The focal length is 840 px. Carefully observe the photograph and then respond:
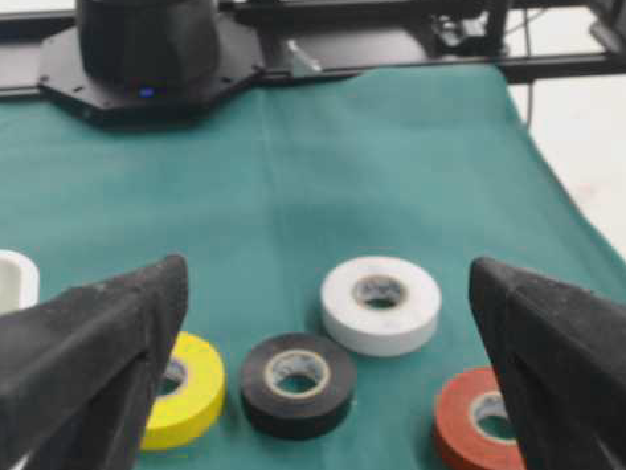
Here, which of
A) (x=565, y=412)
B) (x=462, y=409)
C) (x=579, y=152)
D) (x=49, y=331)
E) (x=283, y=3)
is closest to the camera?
(x=49, y=331)

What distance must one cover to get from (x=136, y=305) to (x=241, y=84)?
2.130 feet

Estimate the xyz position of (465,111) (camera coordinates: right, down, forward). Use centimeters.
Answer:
(13.8, -11.2, 76.5)

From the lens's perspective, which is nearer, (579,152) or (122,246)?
(122,246)

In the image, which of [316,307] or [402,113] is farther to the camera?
[402,113]

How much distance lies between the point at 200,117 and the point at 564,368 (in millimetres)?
650

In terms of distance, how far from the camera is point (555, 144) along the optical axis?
7.286 feet

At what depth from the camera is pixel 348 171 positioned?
26.90 inches

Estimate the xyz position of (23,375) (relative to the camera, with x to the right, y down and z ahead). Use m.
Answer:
(-0.034, 0.016, 0.098)

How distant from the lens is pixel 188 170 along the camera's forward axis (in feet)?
2.226

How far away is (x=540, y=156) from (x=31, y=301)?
1.415 ft

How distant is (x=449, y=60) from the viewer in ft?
2.725

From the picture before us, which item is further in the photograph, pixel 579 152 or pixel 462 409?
pixel 579 152

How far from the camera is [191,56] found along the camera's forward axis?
2.447 feet

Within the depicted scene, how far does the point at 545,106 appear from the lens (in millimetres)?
2372

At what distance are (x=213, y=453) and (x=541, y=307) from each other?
362 millimetres

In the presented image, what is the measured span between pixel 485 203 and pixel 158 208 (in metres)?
0.251

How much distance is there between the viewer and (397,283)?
55.0 centimetres

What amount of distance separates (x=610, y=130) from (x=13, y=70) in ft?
6.058

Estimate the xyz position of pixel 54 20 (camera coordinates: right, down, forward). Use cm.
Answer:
(-26.7, -22.2, 87.3)

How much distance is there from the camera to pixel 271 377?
1.594ft

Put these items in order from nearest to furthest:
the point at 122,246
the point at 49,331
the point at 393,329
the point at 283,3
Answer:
the point at 49,331, the point at 393,329, the point at 122,246, the point at 283,3

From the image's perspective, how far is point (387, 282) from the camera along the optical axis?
21.78 inches
